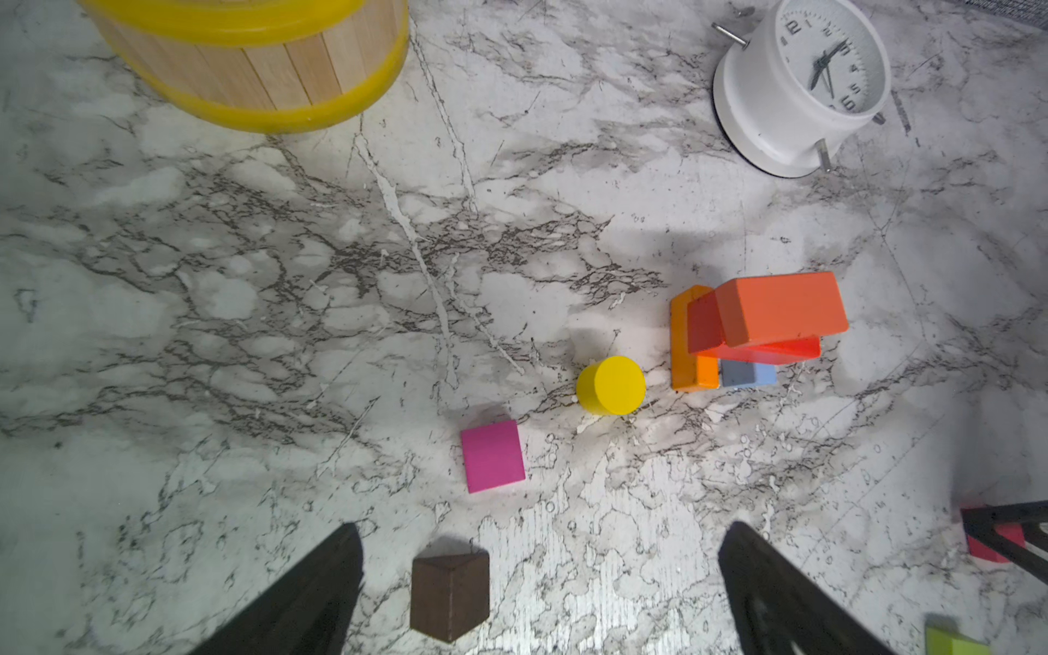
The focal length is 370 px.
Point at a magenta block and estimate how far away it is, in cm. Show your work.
Pixel: (492, 456)
Endpoints: (463, 460), (521, 450)
Size in the image = sqrt((521 - 463)**2 + (460 - 450)**2) = 59 px
True size ~ 3.0 cm
Distance from the camera = focal length * true size / size in the image = 370 * 3.0 / 59 = 18.8 cm
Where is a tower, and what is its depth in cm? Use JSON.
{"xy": [779, 309], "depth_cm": 17.4}
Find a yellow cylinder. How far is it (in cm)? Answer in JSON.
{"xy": [613, 385], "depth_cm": 19.6}
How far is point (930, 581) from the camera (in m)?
0.249
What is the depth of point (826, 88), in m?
0.261
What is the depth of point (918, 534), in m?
0.254
